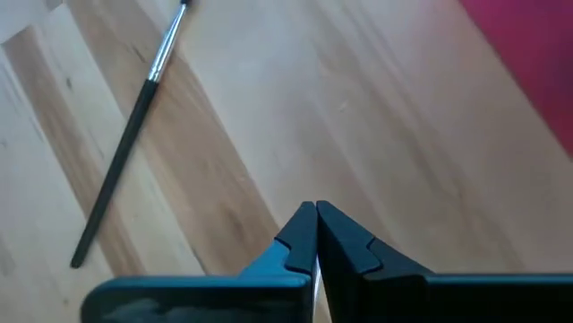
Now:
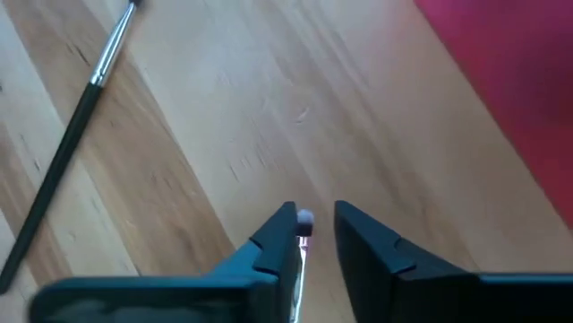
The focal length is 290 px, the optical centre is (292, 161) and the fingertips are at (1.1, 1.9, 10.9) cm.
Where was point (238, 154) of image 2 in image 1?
[283, 144]
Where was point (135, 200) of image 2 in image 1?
[189, 185]
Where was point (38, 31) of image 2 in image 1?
[99, 34]
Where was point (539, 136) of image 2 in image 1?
out of view
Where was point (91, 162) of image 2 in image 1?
[150, 151]
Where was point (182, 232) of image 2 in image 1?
[232, 214]
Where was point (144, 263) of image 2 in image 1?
[199, 244]
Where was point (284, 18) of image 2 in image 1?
[325, 15]
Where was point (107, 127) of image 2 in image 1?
[163, 120]
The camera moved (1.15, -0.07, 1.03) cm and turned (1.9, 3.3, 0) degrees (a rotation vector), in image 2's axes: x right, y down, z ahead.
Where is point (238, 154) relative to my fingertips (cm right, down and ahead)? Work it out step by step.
In image 1: (283, 144)
Lens distortion: small
With the camera's turn undone = (283, 144) rotated by (-1.9, -3.3, 0) degrees = (266, 154)
Disparity in x = 266 - 238 = 28 px
Pixels from centre = 266 - 292 = -26 px
Depth = (focal length * move right - pixels from centre * move ahead) / disparity = (290 * 1.15 - (-26) * 1.03) / 28 = (333.5 - (-26.78)) / 28 = 360.28 / 28 = 12.9 cm
Right of the camera = (x - centre x) * depth / focal length = (238 - 292) * 12.9 / 290 = -2.4 cm
Down from the camera = (y - centre y) * depth / focal length = (154 - 161) * 12.9 / 290 = -0.3 cm
Offset = (right, down, depth) - fingertips = (-2.4, -0.3, 12.9) - (1.1, 1.9, 10.9) = (-3.5, -2.2, 2.0) cm
If I closed now, would that point be between the fingertips? no
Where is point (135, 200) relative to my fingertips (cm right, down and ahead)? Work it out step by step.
In image 1: (189, 185)
Lens distortion: small
With the camera's turn undone = (189, 185) rotated by (-1.9, -3.3, 0) degrees = (169, 195)
Disparity in x = 169 - 135 = 34 px
Pixels from centre = 169 - 292 = -123 px
Depth = (focal length * move right - pixels from centre * move ahead) / disparity = (290 * 1.15 - (-123) * 1.03) / 34 = (333.5 - (-126.69)) / 34 = 460.19 / 34 = 13.5 cm
Right of the camera = (x - centre x) * depth / focal length = (135 - 292) * 13.5 / 290 = -7.3 cm
Down from the camera = (y - centre y) * depth / focal length = (200 - 161) * 13.5 / 290 = 1.8 cm
Offset = (right, down, depth) - fingertips = (-7.3, 1.8, 13.5) - (1.1, 1.9, 10.9) = (-8.4, -0.1, 2.6) cm
If I closed now, would that point be between the fingertips? no
